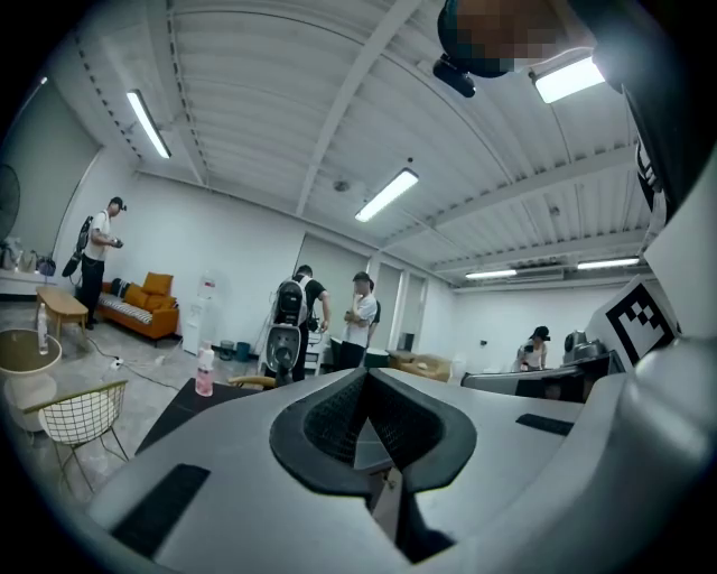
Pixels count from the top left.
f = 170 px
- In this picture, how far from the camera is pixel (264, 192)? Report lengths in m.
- 2.490 meters.
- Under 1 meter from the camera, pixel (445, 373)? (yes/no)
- No.
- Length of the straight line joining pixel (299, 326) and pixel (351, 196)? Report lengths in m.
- 1.947 meters.
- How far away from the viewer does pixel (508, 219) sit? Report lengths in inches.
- 73.9 inches.
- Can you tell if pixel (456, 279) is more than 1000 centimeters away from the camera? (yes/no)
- No.
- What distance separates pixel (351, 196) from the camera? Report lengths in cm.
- 235.9 centimeters.
